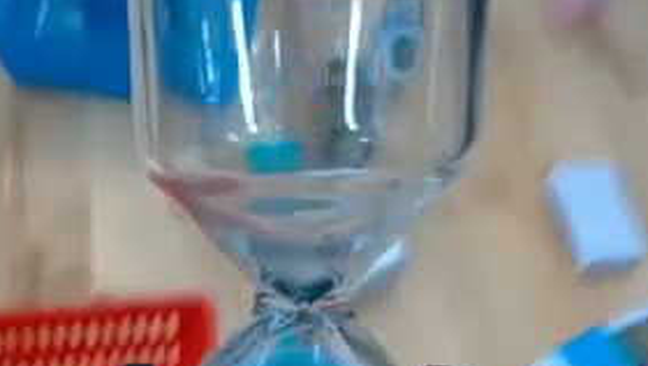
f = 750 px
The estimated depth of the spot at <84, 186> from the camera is 410 mm.
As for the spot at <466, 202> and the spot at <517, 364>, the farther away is the spot at <466, 202>.
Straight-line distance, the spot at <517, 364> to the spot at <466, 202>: 101 mm.
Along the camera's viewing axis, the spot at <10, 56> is 423 mm out.
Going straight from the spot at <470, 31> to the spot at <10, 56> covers 394 mm.
